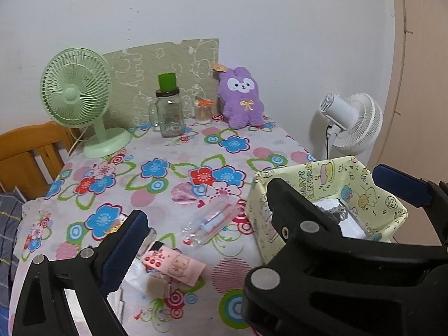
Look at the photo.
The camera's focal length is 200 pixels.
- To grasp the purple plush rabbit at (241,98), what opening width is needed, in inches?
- I'd estimate 4.5 in.
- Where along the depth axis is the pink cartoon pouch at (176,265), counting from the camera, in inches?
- 9.4 in from the camera.
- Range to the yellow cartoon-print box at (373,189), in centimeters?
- Estimated at 24.3 cm.
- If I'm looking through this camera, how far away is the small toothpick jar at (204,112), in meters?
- Somewhere near 0.633 m.
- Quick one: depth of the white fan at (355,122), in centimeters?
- I'd say 66.4 cm.
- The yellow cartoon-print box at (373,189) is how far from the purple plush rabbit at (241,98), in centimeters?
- Roughly 45.8 cm.
